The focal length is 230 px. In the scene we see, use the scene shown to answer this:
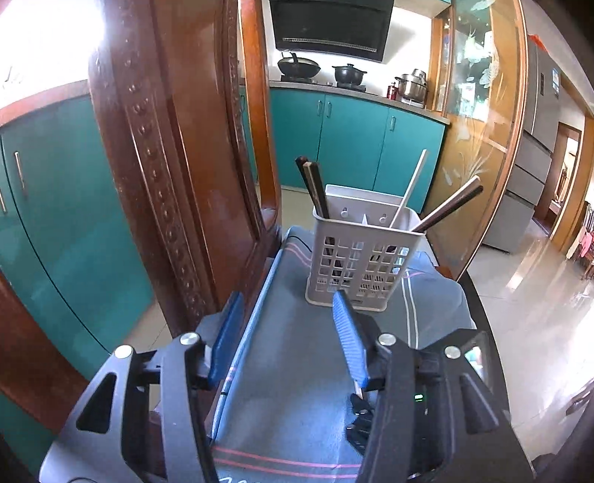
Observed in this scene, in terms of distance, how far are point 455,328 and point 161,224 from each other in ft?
1.374

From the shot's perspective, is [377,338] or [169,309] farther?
[169,309]

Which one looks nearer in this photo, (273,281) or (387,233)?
(387,233)

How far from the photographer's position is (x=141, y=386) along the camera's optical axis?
5.6 centimetres

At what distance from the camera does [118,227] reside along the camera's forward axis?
50.1cm

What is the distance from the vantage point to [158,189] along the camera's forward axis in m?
0.108

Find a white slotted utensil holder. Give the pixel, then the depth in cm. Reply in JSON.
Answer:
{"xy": [362, 256], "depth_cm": 27.5}

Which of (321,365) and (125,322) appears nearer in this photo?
(321,365)

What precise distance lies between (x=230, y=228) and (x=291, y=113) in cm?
138.7

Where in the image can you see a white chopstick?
(409,189)

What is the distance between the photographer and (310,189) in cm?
22.8

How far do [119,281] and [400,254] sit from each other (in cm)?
72.4

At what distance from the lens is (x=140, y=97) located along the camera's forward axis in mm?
79

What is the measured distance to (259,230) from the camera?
286 millimetres

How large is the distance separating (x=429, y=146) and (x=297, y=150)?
0.911m

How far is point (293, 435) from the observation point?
182mm

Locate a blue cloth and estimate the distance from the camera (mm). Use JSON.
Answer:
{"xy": [289, 353], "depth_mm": 271}

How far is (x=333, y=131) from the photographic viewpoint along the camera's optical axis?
1.351 meters

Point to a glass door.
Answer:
(480, 121)

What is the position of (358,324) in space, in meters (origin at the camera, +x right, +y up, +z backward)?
(0.026, -0.035, -0.090)

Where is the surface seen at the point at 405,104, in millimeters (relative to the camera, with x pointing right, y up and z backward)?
(693, 856, -1137)
